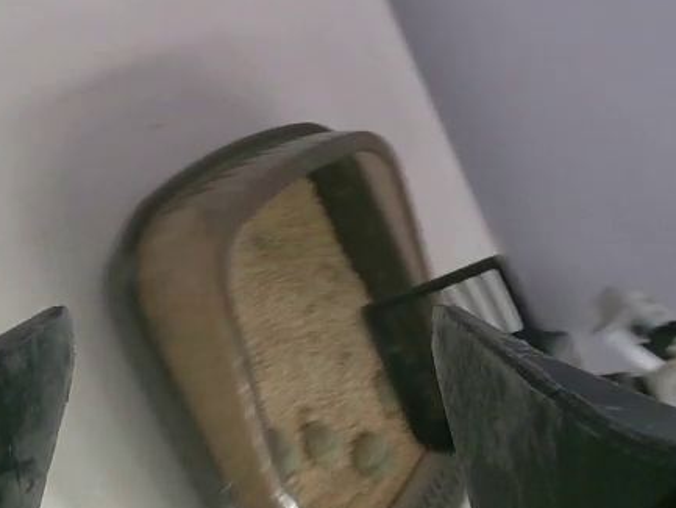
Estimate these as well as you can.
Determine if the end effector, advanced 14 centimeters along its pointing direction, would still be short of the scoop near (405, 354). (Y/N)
N
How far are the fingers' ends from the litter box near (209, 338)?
about 18.7 centimeters
